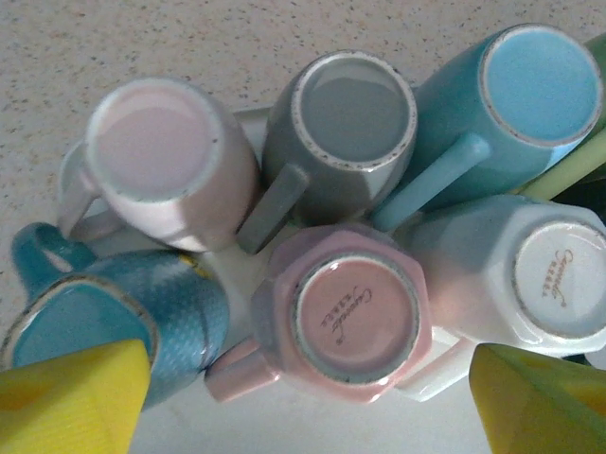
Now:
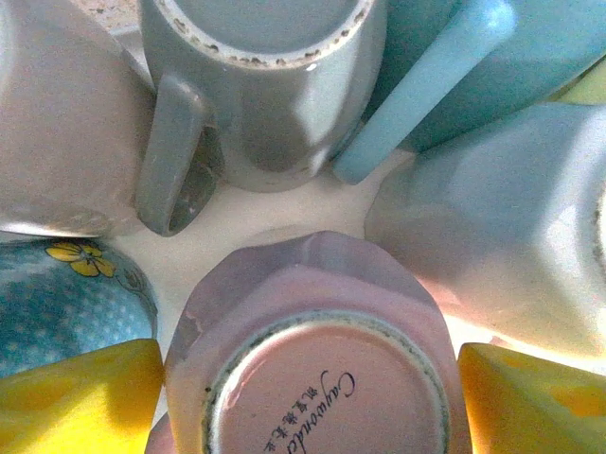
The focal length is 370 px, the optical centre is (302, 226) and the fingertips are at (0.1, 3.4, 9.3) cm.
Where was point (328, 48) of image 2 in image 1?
[385, 162]
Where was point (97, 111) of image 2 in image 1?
[241, 181]
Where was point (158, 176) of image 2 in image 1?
[265, 216]
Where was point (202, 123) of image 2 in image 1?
[303, 190]
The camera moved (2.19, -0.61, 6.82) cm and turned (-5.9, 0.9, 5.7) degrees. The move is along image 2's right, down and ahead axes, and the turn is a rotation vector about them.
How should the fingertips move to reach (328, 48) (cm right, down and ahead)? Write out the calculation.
Match in image 1: (385, 162)
Lens distortion: small
With the camera's turn undone = (385, 162) rotated by (5.9, -0.9, -5.7) degrees = (372, 114)
Shift in y = 114 - 48 = 66 px
Pixels from centre = 114 - 226 = -112 px
Depth = (focal length * move down - pixels from centre * move ahead) / shift = (370 * (-0.61) - (-112) * 6.82) / 66 = (-225.7 - (-763.84)) / 66 = 538.14 / 66 = 8.2 cm
Right of the camera = (x - centre x) * depth / focal length = (328 - 302) * 8.2 / 370 = 0.6 cm
Down from the camera = (y - centre y) * depth / focal length = (48 - 226) * 8.2 / 370 = -3.9 cm
Offset = (right, down, depth) - fingertips = (0.6, -3.9, 8.2) - (0.1, 3.4, 9.3) = (0.5, -7.3, -1.1) cm
Between the fingers? no
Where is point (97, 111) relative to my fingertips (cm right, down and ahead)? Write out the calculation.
Match in image 1: (241, 181)
Lens distortion: small
With the camera's turn undone = (241, 181) rotated by (5.9, -0.9, -5.7) degrees = (228, 148)
Shift in x = 228 - 97 = 131 px
Pixels from centre = 228 - 302 = -74 px
Depth = (focal length * move right - pixels from centre * move ahead) / shift = (370 * 2.19 - (-74) * 6.82) / 131 = (810.3 - (-504.68)) / 131 = 1314.98 / 131 = 10.0 cm
Right of the camera = (x - centre x) * depth / focal length = (97 - 302) * 10.0 / 370 = -5.5 cm
Down from the camera = (y - centre y) * depth / focal length = (111 - 226) * 10.0 / 370 = -3.1 cm
Offset = (right, down, depth) - fingertips = (-5.5, -3.1, 10.0) - (0.1, 3.4, 9.3) = (-5.6, -6.5, 0.7) cm
Between the fingers? no
